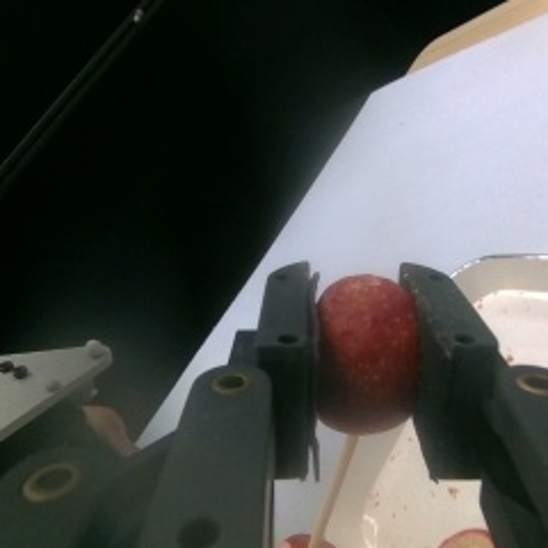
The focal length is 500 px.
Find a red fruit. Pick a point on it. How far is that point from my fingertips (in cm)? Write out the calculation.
Where the fingertips would meet: at (349, 302), depth ≈ 11.2 cm
Red fruit: at (366, 304), depth ≈ 9.0 cm
Ahead = object depth - fingertip depth = 9.0 - 11.2 = -2.2 cm
Right of the fingertips ≈ 0.1 cm
Down from the fingertips ≈ -0.1 cm
Straight-line distance = √(ahead² + right² + down²) = √((-2.2)² + 0.1² + (-0.1)²) = 2.2 cm
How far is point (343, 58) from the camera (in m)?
1.22
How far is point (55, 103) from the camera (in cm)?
100.8
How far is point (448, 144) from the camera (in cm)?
36.9
